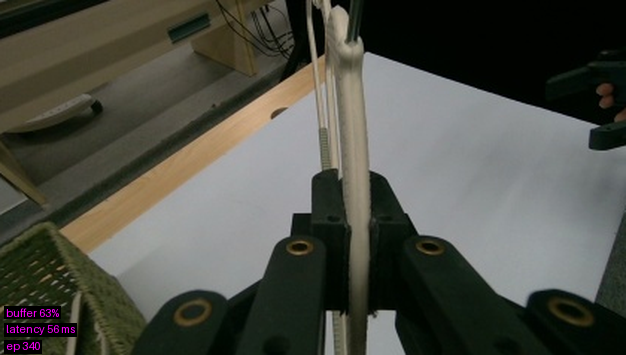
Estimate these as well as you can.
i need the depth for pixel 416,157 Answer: approximately 484 millimetres
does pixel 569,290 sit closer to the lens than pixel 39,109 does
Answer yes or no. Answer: yes
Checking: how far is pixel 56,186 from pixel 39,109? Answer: approximately 340 millimetres
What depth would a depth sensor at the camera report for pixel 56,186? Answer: approximately 1334 millimetres
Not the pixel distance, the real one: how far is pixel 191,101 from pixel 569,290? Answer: approximately 1671 millimetres
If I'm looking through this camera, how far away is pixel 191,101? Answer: approximately 1654 millimetres
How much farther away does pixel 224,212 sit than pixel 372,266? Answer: approximately 364 millimetres
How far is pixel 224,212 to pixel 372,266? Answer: approximately 389 millimetres
